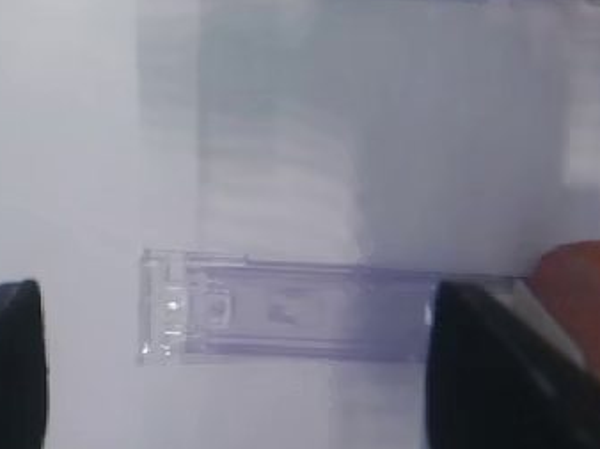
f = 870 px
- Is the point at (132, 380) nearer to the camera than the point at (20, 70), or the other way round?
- The point at (20, 70)
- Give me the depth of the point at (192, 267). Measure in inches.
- 11.6 in
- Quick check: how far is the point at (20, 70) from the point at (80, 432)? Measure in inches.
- 5.1 in
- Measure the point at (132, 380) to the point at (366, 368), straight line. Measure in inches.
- 3.2 in
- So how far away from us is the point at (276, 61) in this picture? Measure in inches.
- 10.8 in
